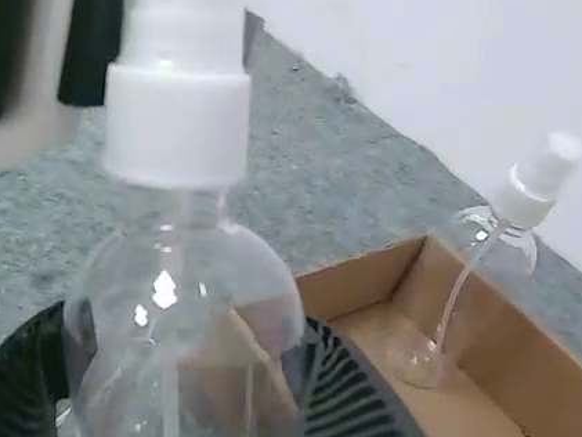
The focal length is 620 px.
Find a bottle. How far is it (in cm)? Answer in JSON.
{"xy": [492, 242], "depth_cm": 27.5}
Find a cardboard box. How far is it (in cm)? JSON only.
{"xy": [532, 436], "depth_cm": 30.0}
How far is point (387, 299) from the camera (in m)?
0.35
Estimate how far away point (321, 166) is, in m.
0.45
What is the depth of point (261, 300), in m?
0.11
